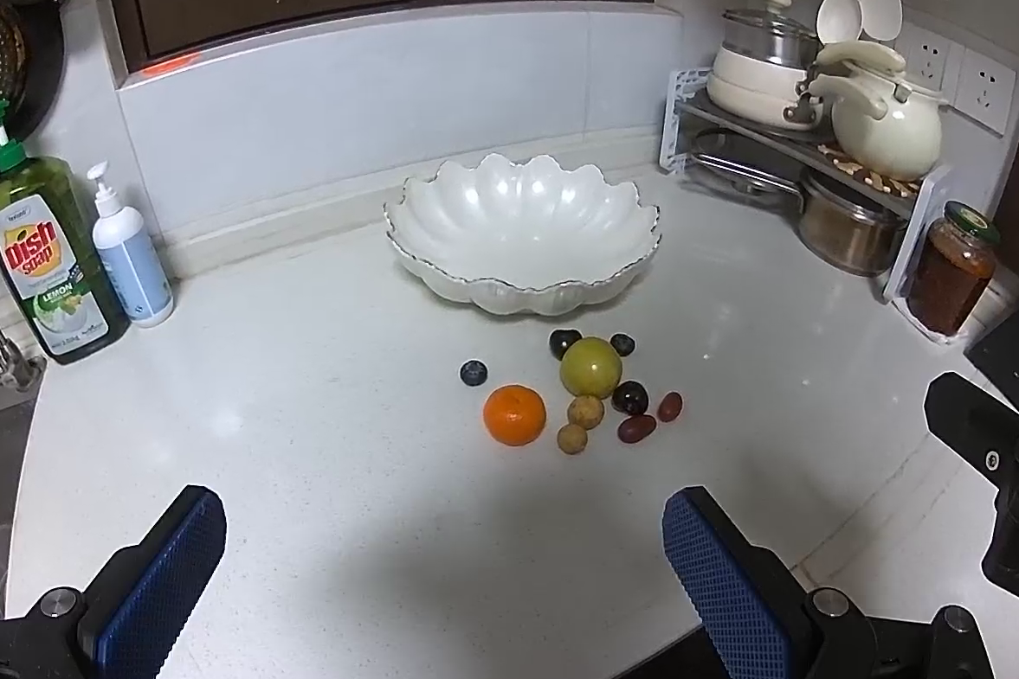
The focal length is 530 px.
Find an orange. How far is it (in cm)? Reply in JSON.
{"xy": [515, 414], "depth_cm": 37.7}
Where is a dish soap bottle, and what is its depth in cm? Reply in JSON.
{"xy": [47, 262], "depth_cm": 42.2}
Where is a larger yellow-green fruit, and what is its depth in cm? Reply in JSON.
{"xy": [590, 366], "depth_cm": 39.5}
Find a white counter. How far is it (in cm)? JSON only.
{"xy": [293, 444], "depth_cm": 40.3}
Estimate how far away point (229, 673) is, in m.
0.26
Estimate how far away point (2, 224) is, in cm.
37.5
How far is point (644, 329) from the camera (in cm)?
48.0
